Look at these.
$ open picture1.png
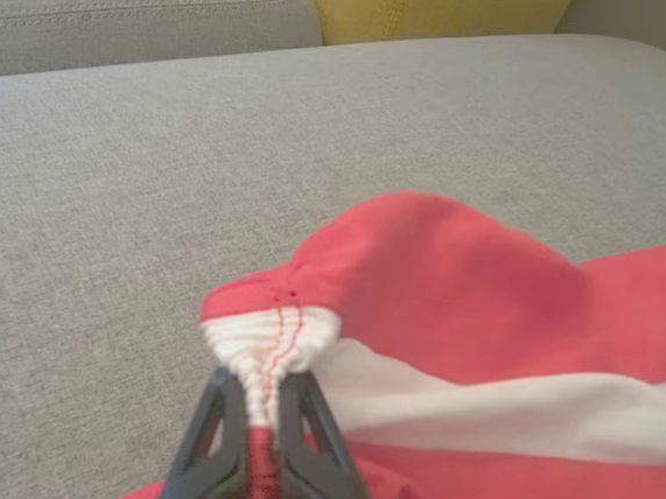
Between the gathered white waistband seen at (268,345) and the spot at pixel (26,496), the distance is 0.091m.
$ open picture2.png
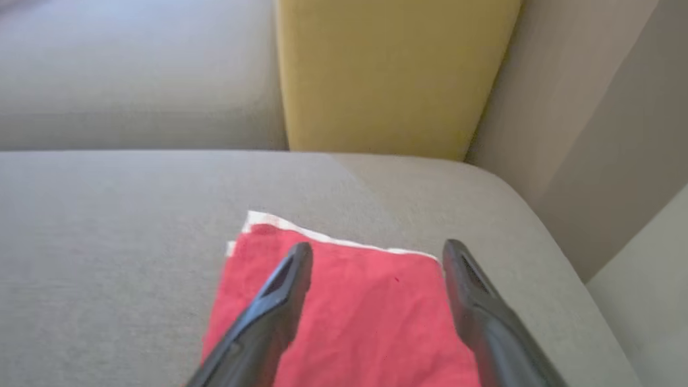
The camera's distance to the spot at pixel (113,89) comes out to 0.507m.
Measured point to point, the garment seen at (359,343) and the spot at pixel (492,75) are 0.438m apart.
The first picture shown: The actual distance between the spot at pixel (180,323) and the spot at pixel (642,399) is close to 0.136m.
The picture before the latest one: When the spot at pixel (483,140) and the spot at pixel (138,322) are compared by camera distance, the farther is the spot at pixel (483,140).
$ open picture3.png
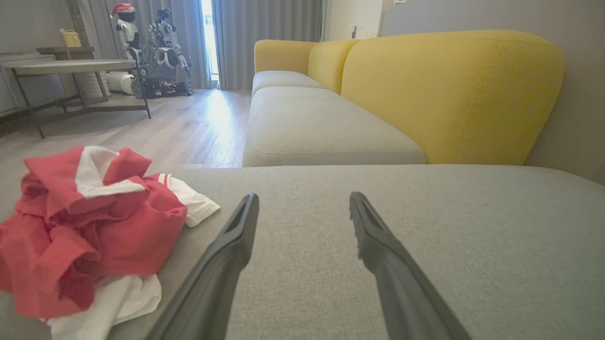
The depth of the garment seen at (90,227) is 0.188m.
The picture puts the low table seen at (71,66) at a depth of 1.463m.
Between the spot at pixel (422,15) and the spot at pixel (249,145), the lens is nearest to the spot at pixel (249,145).
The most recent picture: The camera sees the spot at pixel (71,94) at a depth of 2.121m.
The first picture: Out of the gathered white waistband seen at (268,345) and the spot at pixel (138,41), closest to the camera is the gathered white waistband seen at (268,345).
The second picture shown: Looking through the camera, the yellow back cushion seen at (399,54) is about 0.428m away.
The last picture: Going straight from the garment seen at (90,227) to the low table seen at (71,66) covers 2.044m.
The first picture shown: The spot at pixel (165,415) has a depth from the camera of 0.163m.
